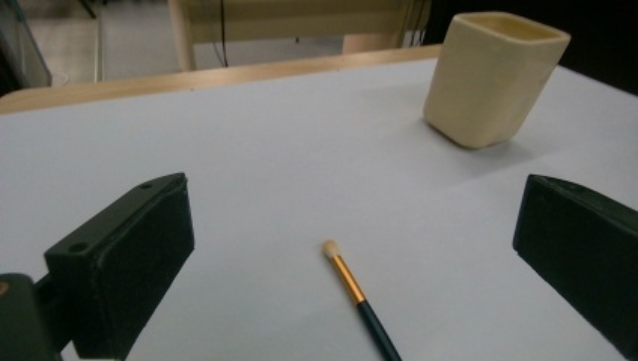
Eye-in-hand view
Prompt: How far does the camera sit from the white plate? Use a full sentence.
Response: I can't answer that: there isn't a white plate in the photo.

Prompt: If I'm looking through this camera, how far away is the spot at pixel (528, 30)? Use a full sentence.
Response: From the lens, the spot at pixel (528, 30) is about 31.8 cm away.

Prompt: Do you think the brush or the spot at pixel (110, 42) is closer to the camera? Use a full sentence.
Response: Checking the brush against the spot at pixel (110, 42), the one with less depth is the brush.

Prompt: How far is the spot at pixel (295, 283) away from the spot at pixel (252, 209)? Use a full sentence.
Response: The spot at pixel (295, 283) and the spot at pixel (252, 209) are 7.1 cm apart.

